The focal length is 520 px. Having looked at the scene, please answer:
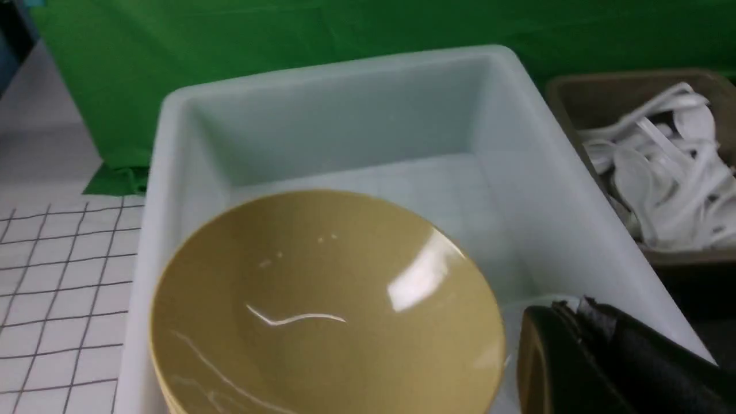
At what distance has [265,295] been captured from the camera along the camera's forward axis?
0.387 m

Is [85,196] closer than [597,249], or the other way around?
[597,249]

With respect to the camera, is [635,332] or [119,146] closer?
[635,332]

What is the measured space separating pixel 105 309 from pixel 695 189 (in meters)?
0.655

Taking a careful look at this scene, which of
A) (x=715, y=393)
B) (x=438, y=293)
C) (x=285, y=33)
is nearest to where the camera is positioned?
(x=715, y=393)

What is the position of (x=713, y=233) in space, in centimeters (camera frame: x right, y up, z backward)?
(35.5, -2.0, -53.9)

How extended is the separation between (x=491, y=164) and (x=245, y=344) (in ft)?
1.273

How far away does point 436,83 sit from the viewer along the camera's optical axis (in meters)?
0.605

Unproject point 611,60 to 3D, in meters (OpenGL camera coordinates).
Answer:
(0.296, 0.188, -0.640)

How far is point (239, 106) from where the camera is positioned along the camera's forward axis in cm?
59.2

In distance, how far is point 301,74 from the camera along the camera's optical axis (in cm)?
58.9

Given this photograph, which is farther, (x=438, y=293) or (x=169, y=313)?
(x=438, y=293)

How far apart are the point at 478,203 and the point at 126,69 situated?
44.1 centimetres

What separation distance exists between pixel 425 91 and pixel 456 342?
1.141 ft

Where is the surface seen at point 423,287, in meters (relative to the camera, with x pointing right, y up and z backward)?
(0.040, -0.056, -0.389)

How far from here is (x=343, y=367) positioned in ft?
1.221

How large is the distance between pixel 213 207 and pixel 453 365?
1.202 feet

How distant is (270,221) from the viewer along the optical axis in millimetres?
383

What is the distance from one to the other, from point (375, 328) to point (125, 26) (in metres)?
0.429

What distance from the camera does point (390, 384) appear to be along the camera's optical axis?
0.354 metres

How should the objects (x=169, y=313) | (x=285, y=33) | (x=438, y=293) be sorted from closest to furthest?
(x=169, y=313) → (x=438, y=293) → (x=285, y=33)

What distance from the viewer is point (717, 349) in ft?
1.640

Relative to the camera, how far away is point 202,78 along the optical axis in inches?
24.11
